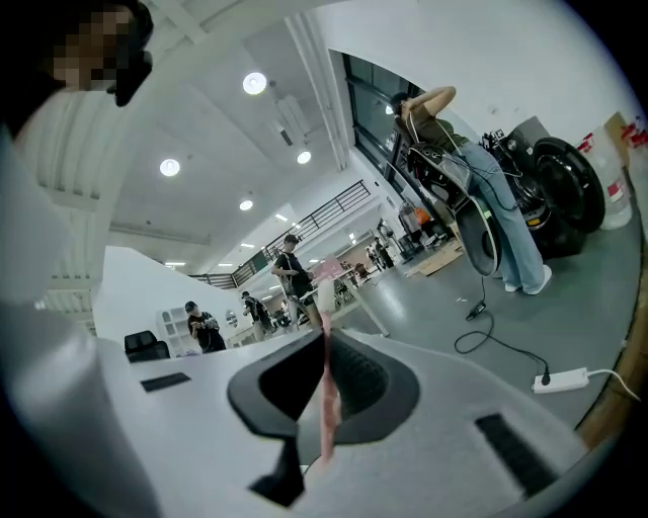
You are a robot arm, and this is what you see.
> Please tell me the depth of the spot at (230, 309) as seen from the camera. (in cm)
In this image, the depth of the spot at (230, 309) is roughly 440 centimetres.
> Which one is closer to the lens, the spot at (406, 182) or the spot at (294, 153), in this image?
From the camera's viewpoint, the closer of the spot at (406, 182) and the spot at (294, 153) is the spot at (406, 182).
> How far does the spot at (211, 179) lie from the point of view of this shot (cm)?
The range from the camera to the spot at (211, 179) is 433 centimetres.
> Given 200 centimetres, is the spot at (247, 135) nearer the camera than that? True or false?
False
